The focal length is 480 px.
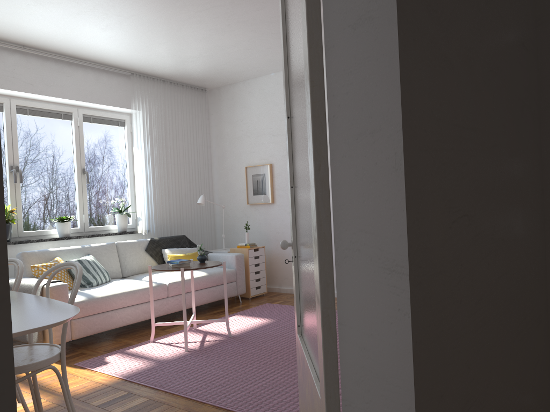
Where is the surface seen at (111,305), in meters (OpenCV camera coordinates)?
(-1.48, 0.83, 4.30)

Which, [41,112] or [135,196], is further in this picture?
[135,196]

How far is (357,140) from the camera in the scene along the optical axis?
1.97 feet

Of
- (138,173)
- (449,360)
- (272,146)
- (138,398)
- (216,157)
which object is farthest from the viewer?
(216,157)

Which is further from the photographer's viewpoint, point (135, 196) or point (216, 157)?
point (216, 157)

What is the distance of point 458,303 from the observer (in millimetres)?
721

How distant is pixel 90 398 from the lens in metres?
3.00

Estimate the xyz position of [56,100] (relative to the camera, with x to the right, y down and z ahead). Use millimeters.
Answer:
(-2422, -1260, 5269)

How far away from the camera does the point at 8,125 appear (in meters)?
4.95

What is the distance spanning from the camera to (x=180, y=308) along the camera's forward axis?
4960 mm

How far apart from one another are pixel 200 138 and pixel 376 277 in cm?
637

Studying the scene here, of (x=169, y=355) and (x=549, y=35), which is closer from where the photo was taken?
(x=549, y=35)

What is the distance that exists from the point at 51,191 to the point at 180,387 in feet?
10.7

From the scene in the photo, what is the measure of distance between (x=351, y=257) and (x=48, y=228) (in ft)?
17.6

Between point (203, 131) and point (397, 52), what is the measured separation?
6398 millimetres

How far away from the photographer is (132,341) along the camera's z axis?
429 centimetres

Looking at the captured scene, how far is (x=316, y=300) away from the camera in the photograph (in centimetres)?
66

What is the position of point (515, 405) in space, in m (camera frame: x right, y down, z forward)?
(0.52, 0.41, 1.03)

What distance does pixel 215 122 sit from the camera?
6.94 meters

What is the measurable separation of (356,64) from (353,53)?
1 cm

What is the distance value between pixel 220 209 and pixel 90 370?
3.67m

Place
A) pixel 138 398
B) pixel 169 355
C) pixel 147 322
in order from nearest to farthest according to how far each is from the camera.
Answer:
pixel 138 398 < pixel 169 355 < pixel 147 322

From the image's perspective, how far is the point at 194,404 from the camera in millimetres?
2824
